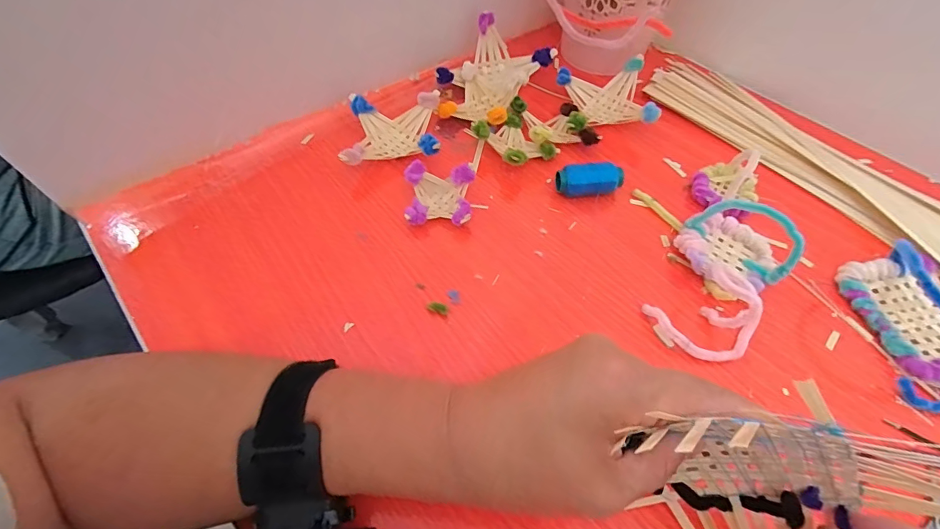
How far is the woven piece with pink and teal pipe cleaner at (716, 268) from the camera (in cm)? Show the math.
Endpoints: (764, 204), (678, 347)
Actual span ≈ 11.7 cm
Apparent span = √((764 − 678)² + (347 − 204)²) = 167 px
Focal length ≈ 430 px
Depth = focal length × actual span ÷ apparent span = 430 × 11.7 ÷ 167 = 30.1 cm
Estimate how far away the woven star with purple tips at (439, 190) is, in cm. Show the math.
Endpoints: (404, 176), (475, 176)
Actual span ≈ 5.9 cm
Apparent span = 475 − 404 = 71 px
Depth = focal length × actual span ÷ apparent span = 430 × 5.9 ÷ 71 = 35.7 cm
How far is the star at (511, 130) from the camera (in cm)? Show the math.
Endpoints: (497, 107), (547, 160)
Actual span ≈ 6.7 cm
Apparent span = √((547 − 497)² + (160 − 107)²) = 73 px
Depth = focal length × actual span ÷ apparent span = 430 × 6.7 ÷ 73 = 39.5 cm
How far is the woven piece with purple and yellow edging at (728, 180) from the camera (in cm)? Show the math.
Endpoints: (689, 184), (757, 184)
Actual span ≈ 5.8 cm
Apparent span = 757 − 689 = 68 px
Depth = focal length × actual span ÷ apparent span = 430 × 5.8 ÷ 68 = 36.7 cm
